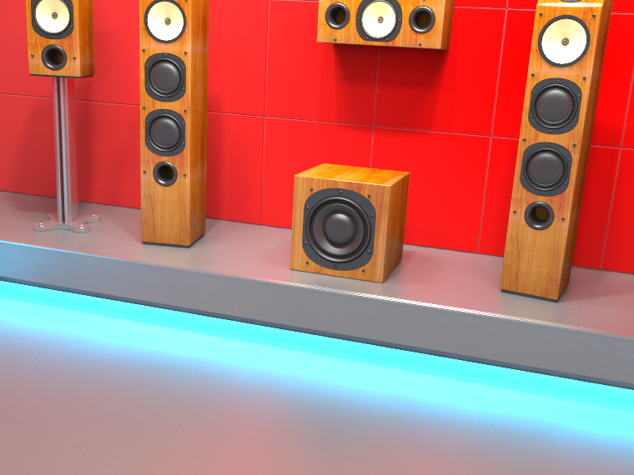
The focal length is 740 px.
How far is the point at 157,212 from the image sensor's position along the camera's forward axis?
2.97 m

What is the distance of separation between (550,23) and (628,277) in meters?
1.11

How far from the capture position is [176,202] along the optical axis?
2950mm

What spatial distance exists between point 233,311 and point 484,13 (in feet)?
5.02

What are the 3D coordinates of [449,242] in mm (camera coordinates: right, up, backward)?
(572, -24, -3197)

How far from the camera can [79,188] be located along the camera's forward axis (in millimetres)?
3719

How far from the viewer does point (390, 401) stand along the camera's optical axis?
232 cm

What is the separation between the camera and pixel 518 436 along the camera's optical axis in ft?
7.03

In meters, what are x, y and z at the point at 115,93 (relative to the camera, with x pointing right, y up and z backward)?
(-0.96, 0.68, -3.54)

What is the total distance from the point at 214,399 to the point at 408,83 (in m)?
1.58

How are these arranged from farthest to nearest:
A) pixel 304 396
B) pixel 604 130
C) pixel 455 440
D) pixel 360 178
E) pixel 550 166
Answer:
pixel 604 130, pixel 360 178, pixel 550 166, pixel 304 396, pixel 455 440

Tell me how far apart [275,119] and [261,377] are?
1.33m

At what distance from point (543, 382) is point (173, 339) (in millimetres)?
1320

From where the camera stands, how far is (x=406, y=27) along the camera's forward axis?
9.30ft

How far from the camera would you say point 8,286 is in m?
3.18

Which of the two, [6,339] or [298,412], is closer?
[298,412]

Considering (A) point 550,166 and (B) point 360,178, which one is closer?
(A) point 550,166

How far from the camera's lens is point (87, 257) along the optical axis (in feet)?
9.32

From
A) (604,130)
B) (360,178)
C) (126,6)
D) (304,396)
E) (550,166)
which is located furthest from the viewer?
(126,6)

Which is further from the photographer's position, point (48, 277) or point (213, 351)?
point (48, 277)

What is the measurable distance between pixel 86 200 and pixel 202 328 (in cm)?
127

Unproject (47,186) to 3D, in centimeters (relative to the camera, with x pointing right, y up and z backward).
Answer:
(-137, 26, -377)

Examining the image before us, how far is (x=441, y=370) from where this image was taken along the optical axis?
2570 mm
